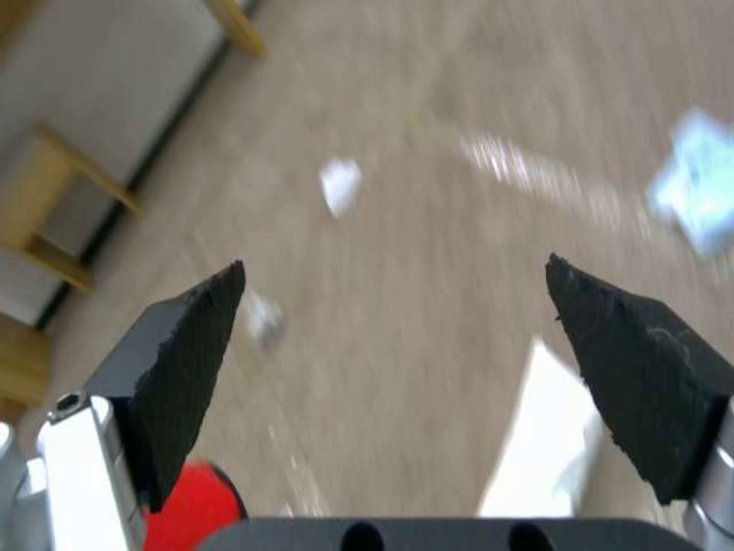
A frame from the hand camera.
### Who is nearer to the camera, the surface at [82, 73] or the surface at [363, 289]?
surface at [363, 289]

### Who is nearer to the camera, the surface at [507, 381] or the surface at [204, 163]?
surface at [507, 381]

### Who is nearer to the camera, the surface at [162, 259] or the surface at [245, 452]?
surface at [245, 452]

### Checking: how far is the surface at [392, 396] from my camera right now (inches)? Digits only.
24

